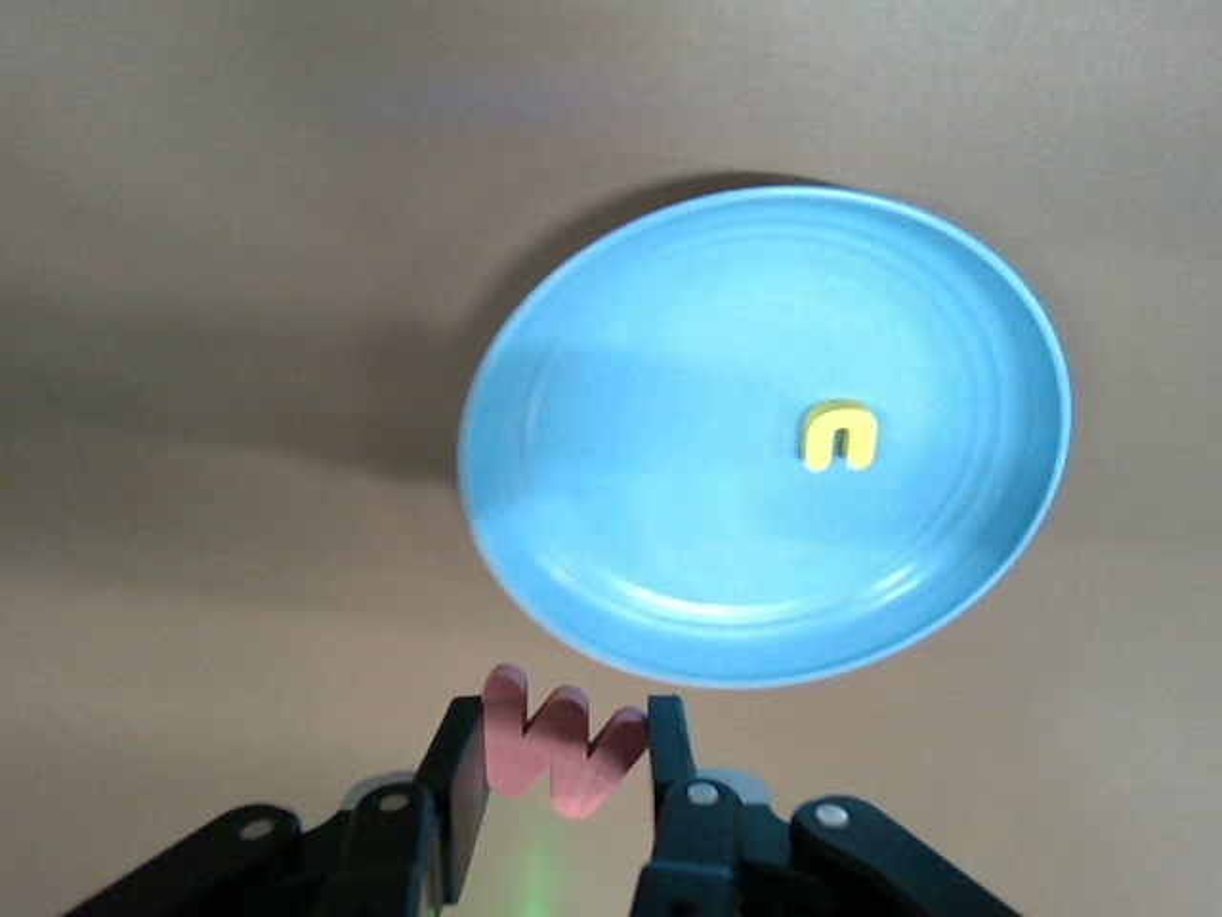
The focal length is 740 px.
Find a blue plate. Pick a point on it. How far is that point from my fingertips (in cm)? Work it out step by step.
Where the fingertips would meet: at (566, 730), depth ≈ 16.4 cm
Blue plate: at (766, 438), depth ≈ 25.7 cm
Forward = object depth - fingertip depth = 25.7 - 16.4 = 9.3 cm
Right of the fingertips ≈ 6.3 cm
Down from the fingertips ≈ -6.8 cm
Distance = √(forward² + right² + down²) = √(9.3² + 6.3² + (-6.8)²) = 13.1 cm
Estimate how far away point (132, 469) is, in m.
0.280
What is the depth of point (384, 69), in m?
0.202
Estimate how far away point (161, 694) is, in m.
0.354
